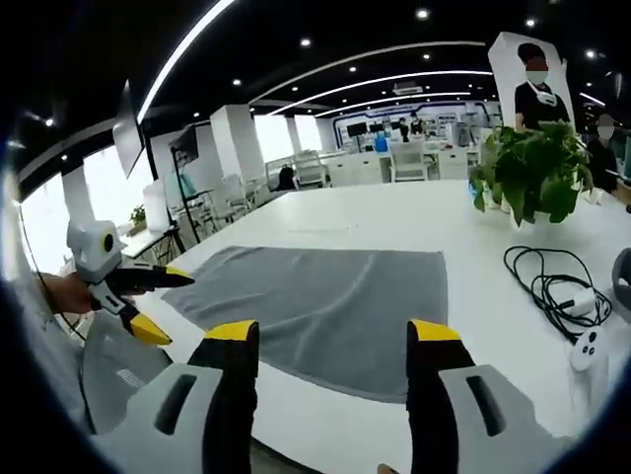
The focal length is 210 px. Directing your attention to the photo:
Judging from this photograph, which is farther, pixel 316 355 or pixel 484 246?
pixel 484 246

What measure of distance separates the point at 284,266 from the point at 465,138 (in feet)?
11.435

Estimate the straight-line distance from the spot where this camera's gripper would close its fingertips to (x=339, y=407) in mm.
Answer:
168

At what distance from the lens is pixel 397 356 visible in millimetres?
234

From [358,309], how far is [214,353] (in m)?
0.306

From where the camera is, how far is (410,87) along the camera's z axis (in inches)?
184.48

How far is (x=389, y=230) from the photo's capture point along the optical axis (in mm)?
587

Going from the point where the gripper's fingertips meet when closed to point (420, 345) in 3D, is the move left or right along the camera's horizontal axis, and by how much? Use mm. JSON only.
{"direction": "right", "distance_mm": 31}

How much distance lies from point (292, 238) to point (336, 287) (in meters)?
0.322

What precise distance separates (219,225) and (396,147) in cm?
311.2

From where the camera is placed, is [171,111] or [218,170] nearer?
[171,111]

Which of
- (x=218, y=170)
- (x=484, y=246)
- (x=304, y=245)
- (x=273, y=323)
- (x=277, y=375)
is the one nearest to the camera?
(x=277, y=375)

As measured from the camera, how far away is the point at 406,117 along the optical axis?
539.6cm

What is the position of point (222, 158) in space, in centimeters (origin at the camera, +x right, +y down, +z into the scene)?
(-248.7, -171.9, 436.0)

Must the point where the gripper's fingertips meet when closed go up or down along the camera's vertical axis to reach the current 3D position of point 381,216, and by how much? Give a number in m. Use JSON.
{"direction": "up", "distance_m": 0.101}

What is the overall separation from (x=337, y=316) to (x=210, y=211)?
11.482 feet

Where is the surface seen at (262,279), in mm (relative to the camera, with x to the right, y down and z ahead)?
(-154, 122, 484)

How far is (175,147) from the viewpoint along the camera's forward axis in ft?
5.526

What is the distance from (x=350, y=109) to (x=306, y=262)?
21.541ft

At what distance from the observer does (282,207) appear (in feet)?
3.606

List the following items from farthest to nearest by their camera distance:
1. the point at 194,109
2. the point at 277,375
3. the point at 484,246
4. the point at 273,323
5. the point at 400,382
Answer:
the point at 194,109, the point at 484,246, the point at 273,323, the point at 277,375, the point at 400,382

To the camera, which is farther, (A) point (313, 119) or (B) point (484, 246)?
(A) point (313, 119)

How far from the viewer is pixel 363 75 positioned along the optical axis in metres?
4.130

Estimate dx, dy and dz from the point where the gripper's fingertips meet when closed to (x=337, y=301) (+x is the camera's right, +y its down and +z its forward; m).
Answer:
(0.010, 0.077, 0.243)

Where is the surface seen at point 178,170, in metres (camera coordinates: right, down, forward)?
(-1.517, -0.616, 1.696)

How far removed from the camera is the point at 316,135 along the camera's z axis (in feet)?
19.674

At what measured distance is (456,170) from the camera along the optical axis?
219.4cm
